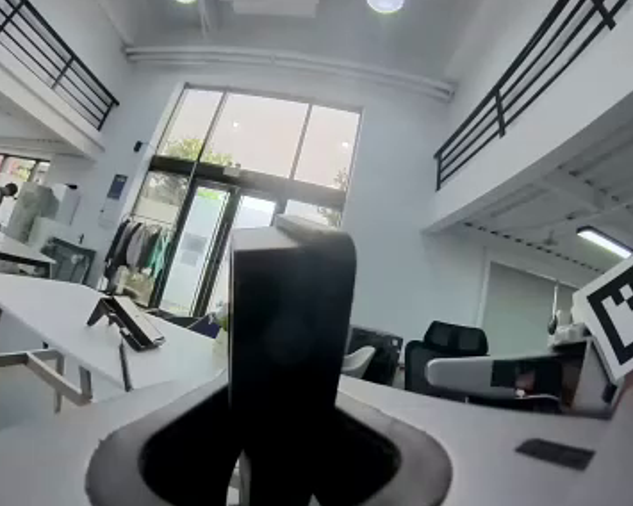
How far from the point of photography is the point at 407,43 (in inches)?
152.97

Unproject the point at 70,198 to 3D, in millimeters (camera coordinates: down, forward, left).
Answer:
(-923, 3412, 4223)

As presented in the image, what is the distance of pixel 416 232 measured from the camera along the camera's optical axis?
4.00 metres

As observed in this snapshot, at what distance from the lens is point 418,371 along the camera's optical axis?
1407 mm

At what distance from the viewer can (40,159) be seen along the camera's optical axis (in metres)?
3.60

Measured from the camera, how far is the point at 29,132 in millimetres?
2999

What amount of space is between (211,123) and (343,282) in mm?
5261

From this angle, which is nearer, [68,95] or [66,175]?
[68,95]

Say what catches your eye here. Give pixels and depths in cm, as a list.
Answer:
- handset [291, 373]: 6.8 cm

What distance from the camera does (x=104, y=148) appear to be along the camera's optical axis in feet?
12.36

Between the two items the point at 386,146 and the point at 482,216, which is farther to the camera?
the point at 386,146

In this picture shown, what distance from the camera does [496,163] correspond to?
238.4 cm

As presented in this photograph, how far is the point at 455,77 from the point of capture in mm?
3889

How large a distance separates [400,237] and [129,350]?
384.8cm

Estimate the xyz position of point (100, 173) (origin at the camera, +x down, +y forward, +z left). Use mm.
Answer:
(-1408, 3687, 3778)

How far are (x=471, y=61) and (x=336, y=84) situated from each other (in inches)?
90.71

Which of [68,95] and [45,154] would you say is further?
[45,154]

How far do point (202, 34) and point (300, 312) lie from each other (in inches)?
245.22
